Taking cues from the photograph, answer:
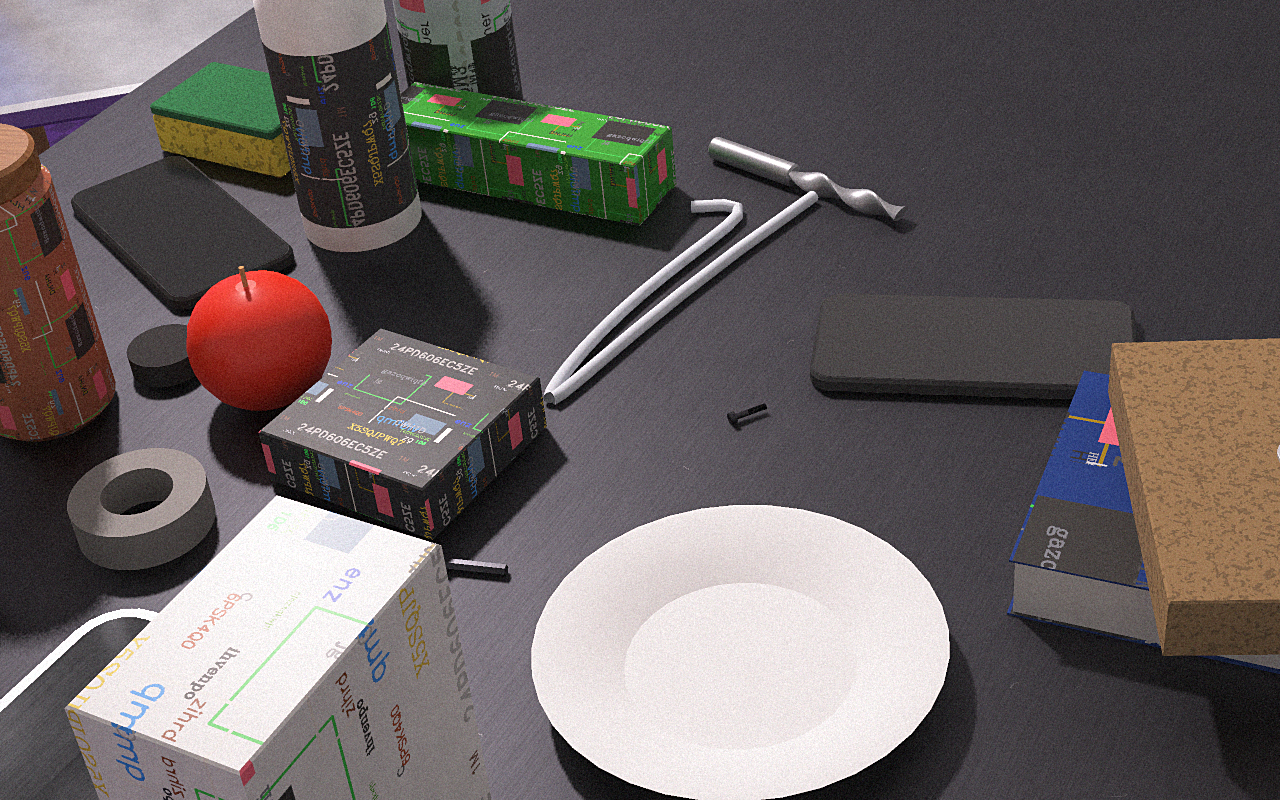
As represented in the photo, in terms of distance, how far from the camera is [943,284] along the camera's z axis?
0.939 meters

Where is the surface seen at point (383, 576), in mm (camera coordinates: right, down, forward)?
(-73, 50, 542)

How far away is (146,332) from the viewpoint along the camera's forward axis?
0.943m

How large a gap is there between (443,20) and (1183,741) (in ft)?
1.912

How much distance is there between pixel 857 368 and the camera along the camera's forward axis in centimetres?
87.6

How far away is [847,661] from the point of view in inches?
28.83

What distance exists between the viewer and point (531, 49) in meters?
1.184

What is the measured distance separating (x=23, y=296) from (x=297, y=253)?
19.4cm

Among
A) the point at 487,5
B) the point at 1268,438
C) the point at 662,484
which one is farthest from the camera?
the point at 487,5

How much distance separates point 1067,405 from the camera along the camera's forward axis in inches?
33.61

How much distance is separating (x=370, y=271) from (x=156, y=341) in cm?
12.0

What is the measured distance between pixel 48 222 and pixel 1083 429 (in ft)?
1.514

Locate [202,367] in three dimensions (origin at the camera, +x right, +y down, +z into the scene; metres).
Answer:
(-0.201, -0.015, 0.873)

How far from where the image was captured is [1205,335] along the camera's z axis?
2.909ft

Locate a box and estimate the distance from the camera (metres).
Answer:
[404, 431], 0.832 metres

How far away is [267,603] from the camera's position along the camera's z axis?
0.537m

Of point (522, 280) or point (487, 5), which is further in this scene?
point (487, 5)

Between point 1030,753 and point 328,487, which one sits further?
point 328,487
